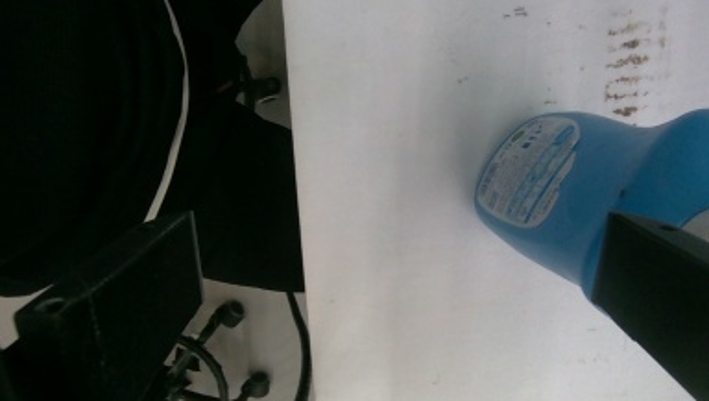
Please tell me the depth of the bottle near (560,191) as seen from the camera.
About 0.179 m.
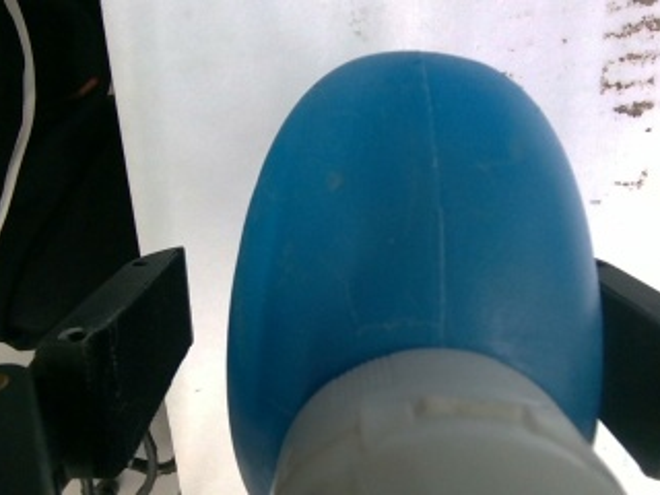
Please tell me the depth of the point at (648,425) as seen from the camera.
About 0.071 m.
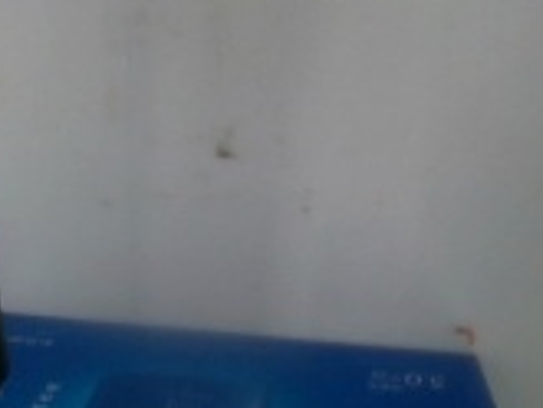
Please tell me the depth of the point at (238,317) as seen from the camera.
About 0.321 m.
